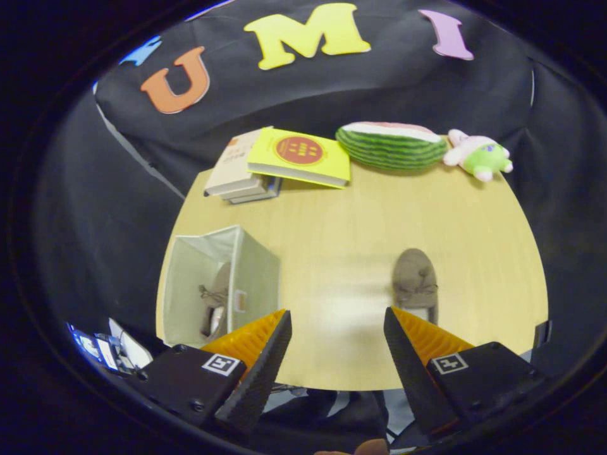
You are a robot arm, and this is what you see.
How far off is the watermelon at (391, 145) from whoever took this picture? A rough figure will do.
16 inches

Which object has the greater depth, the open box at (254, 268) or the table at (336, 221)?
the table

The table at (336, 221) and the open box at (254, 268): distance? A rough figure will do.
9 inches

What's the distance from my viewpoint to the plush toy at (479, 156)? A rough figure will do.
14 inches

